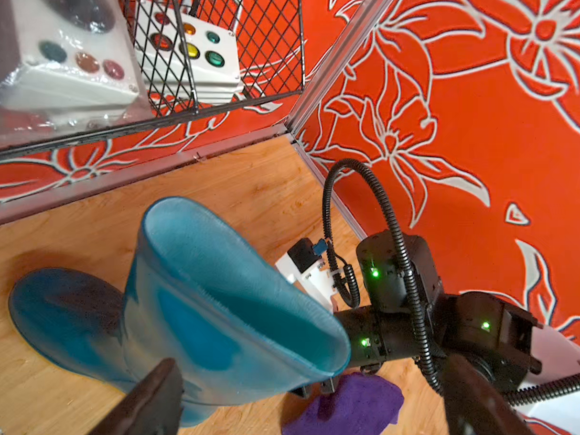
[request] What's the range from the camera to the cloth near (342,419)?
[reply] 420 mm
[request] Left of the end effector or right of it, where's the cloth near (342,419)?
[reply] right
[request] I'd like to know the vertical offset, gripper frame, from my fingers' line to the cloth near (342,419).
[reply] 352 mm down
